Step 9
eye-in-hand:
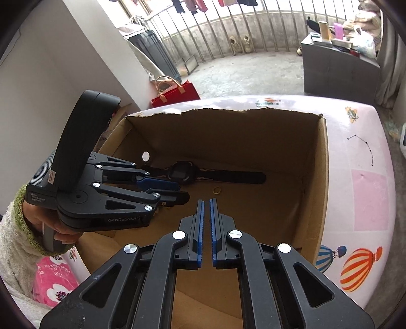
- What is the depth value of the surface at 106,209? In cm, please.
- 10.3cm.
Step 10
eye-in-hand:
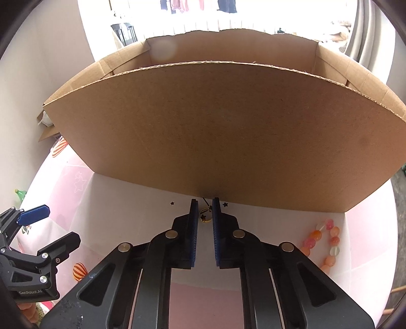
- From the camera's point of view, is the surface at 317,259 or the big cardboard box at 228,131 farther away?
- The surface at 317,259.
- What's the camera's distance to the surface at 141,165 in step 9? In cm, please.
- 30.0cm.
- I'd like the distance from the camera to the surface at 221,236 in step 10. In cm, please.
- 8.1cm.
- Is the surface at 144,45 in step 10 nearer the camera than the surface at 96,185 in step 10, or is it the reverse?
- The surface at 96,185 in step 10.
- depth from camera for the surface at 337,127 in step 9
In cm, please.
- 21.1cm.
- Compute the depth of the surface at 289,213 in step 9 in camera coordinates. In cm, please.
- 17.8cm.
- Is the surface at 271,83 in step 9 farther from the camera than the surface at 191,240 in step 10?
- Yes.
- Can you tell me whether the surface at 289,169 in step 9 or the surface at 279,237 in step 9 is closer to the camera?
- The surface at 279,237 in step 9.
